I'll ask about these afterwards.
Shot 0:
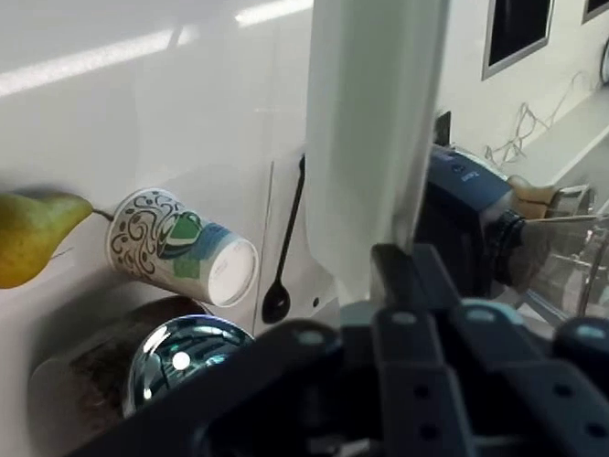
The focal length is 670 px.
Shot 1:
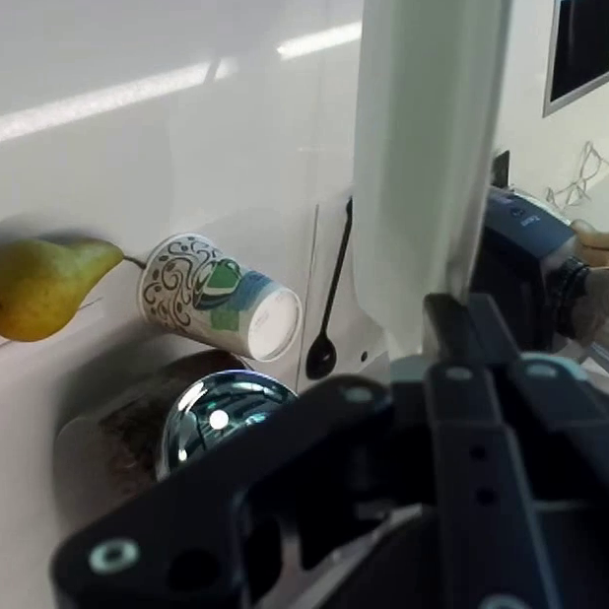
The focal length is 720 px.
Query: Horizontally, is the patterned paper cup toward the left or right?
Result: left
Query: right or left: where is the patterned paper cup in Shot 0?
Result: left
